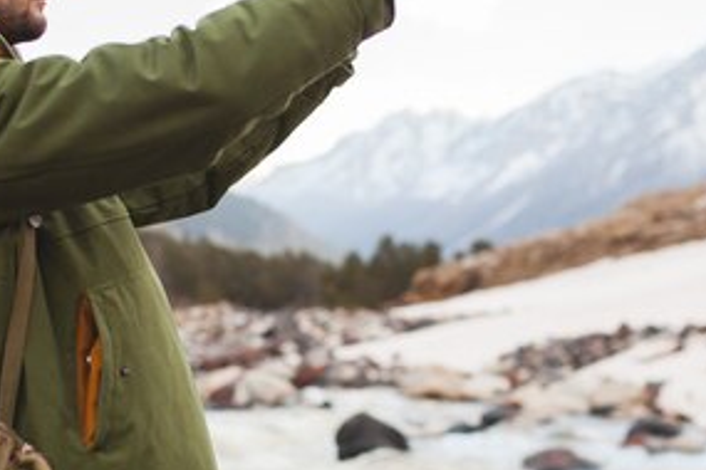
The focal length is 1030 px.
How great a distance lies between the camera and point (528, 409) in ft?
39.4

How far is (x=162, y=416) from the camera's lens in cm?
147

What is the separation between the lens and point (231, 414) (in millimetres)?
13282

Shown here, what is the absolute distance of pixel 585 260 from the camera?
107ft

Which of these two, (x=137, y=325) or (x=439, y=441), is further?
(x=439, y=441)

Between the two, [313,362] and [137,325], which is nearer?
[137,325]

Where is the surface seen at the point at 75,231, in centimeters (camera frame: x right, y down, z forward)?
(-40, -1, 145)

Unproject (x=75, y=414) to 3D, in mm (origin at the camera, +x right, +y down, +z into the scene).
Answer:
(-383, 249, 1385)

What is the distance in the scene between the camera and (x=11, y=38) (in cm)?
158

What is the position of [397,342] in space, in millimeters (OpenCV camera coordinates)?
(865, 2169, 20922)

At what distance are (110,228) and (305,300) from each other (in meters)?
44.9

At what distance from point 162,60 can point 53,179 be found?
20 cm

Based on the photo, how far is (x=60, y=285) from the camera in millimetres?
1409

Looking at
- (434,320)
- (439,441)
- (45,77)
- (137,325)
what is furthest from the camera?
(434,320)

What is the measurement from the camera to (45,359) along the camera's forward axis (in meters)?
1.38

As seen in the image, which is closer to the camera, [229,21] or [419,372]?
[229,21]

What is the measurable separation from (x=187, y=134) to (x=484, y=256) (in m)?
37.0

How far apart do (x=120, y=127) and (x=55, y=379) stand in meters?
0.38

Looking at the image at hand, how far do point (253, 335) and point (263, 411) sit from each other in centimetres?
1224

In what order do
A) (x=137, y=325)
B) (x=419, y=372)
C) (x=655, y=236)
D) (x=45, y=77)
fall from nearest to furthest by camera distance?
(x=45, y=77) < (x=137, y=325) < (x=419, y=372) < (x=655, y=236)

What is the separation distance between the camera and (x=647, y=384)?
1240 cm

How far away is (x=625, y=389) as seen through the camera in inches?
479

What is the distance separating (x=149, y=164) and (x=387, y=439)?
9355 millimetres
